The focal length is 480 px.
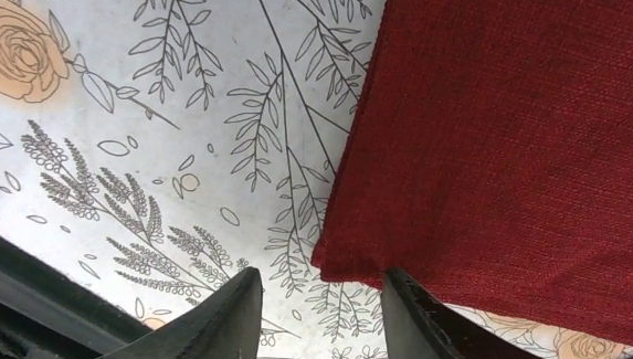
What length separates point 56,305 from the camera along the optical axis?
17.6cm

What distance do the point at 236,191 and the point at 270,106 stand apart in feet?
0.098

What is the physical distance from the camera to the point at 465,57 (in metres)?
0.123

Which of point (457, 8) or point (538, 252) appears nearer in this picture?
point (457, 8)

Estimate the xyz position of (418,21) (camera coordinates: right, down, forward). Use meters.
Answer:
(0.025, -0.038, 0.120)

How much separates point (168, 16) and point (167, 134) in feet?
0.107

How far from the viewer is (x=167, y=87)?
0.132 m

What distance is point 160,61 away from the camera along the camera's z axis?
129 mm

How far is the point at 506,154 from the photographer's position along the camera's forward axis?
5.30 inches

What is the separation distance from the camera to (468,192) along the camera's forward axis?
141 millimetres

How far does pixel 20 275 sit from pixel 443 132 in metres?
0.153

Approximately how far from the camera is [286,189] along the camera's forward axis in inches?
5.78

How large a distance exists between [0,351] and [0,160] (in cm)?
8.8

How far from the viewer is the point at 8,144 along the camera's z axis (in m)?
0.142

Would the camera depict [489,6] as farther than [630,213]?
No

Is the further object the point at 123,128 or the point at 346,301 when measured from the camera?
the point at 346,301

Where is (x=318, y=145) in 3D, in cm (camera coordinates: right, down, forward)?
(0.1, -1.0, 13.9)

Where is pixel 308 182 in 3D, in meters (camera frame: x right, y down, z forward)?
(-0.002, 0.001, 0.145)

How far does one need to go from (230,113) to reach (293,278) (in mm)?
62

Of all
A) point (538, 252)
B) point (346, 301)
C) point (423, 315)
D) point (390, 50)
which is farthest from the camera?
point (346, 301)

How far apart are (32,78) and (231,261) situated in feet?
0.258

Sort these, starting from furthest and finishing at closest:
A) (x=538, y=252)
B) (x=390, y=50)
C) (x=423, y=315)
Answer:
1. (x=538, y=252)
2. (x=390, y=50)
3. (x=423, y=315)

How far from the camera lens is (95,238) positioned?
0.158m
